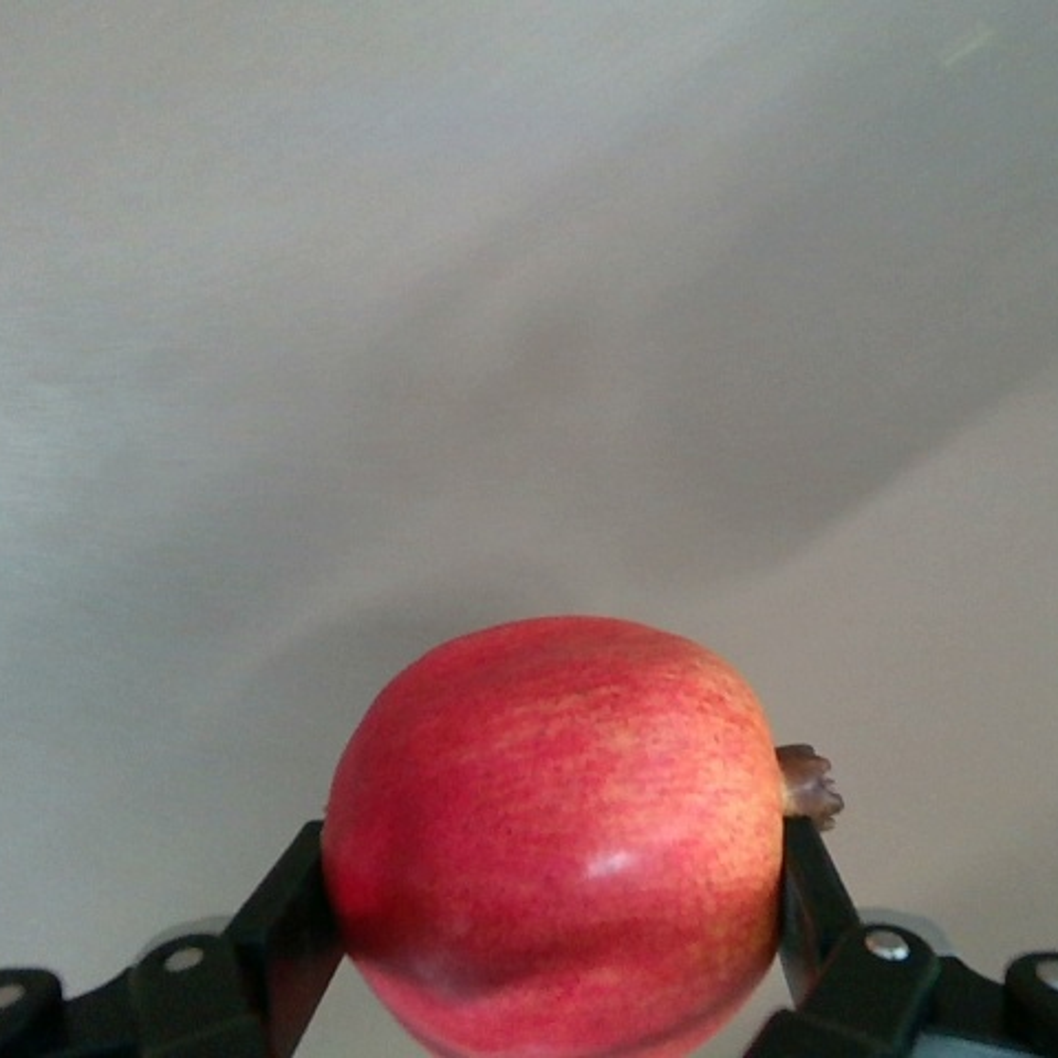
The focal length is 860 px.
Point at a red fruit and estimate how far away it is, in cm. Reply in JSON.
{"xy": [554, 832], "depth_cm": 11.4}
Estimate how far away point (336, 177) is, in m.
0.200
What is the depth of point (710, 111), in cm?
20.8
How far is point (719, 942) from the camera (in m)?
0.119
